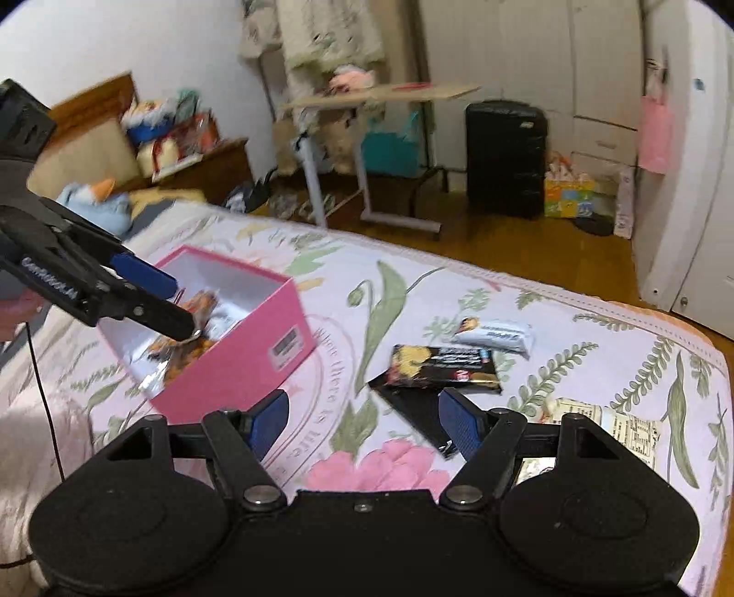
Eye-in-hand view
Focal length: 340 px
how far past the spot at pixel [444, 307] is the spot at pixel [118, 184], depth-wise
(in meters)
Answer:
0.667m
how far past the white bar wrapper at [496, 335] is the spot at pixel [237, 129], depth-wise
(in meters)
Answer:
1.274m
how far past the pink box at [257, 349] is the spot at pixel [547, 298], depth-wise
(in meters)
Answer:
0.079m
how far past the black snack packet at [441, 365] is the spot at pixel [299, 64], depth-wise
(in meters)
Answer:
0.805m
